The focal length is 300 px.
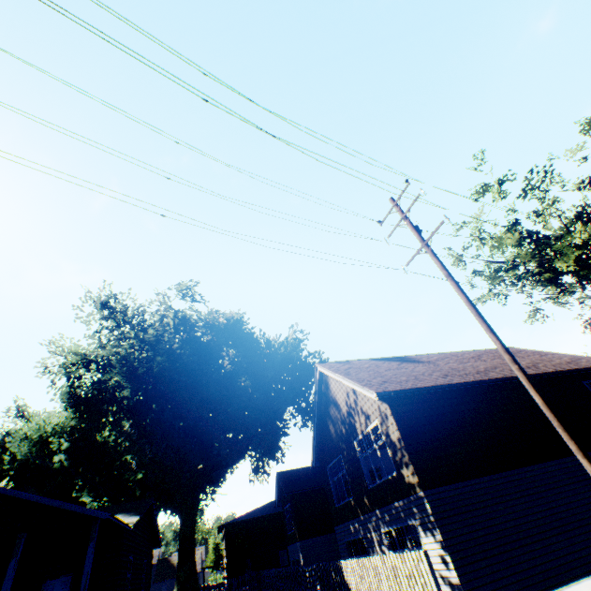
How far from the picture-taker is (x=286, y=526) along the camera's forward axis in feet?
93.2

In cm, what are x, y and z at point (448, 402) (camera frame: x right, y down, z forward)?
(644, 457, 1261)

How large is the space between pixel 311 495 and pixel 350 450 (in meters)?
15.3

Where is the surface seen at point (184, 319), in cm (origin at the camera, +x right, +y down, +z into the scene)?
(-1297, 301, 3483)

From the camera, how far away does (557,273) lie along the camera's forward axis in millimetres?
23697

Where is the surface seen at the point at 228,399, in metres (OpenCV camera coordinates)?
(-7.98, 12.46, 35.30)

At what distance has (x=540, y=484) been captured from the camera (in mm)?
10992

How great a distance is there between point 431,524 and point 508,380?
7.52 m

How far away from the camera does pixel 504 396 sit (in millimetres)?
13391

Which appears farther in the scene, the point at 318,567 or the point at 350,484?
the point at 350,484

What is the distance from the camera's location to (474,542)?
30.5ft

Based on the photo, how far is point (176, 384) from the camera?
1187 inches

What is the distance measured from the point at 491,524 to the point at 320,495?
20.4 m

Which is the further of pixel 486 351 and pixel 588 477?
pixel 486 351

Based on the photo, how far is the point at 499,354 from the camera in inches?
785

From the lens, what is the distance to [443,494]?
1008 cm

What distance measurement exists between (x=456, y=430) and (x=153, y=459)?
29012 millimetres

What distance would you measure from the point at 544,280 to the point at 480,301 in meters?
6.97

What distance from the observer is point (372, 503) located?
13.2 metres

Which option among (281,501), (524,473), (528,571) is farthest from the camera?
(281,501)

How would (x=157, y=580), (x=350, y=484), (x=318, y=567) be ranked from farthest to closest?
1. (x=157, y=580)
2. (x=350, y=484)
3. (x=318, y=567)

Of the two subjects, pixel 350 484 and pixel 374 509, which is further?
pixel 350 484

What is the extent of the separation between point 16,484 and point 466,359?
6532 centimetres
